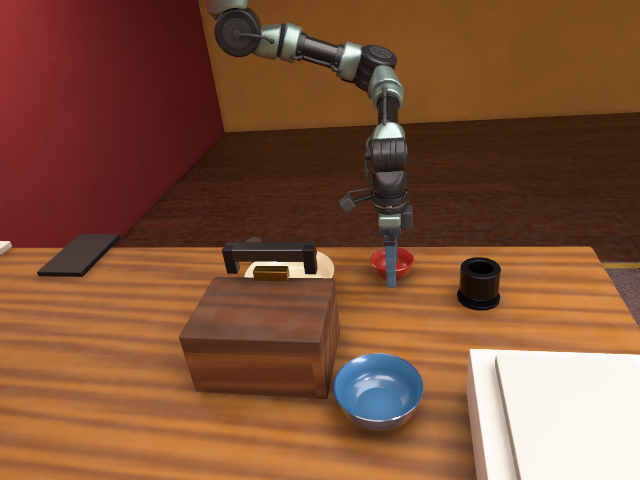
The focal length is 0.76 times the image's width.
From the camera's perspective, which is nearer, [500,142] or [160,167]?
[160,167]

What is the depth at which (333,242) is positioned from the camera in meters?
2.722

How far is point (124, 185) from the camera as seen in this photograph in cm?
306.4

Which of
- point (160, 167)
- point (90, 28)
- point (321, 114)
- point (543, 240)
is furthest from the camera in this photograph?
point (321, 114)

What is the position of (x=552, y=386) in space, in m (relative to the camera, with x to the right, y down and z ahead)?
(0.287, 0.181, 0.606)

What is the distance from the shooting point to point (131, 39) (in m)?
3.148

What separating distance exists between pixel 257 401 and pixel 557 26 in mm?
4070

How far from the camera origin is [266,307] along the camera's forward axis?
784 millimetres

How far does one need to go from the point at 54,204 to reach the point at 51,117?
17.05 inches

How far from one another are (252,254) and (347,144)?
3353mm

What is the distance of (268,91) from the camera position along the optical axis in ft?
14.525

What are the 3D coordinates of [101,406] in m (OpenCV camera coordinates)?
(-0.355, 0.271, 0.799)

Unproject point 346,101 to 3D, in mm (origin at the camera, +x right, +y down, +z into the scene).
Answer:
(235, -1230, 4362)

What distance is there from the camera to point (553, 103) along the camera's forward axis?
4.095m

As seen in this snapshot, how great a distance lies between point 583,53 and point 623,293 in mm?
2601

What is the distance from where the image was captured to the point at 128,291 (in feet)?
3.546

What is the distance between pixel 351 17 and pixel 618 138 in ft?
7.358

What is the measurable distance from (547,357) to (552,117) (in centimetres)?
403.3

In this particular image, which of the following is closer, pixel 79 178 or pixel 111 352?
pixel 111 352

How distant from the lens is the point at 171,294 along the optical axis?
105.4cm

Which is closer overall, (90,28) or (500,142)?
(90,28)

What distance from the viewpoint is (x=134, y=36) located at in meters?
3.183

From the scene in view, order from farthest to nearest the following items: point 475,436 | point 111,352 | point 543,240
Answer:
point 543,240 > point 111,352 > point 475,436
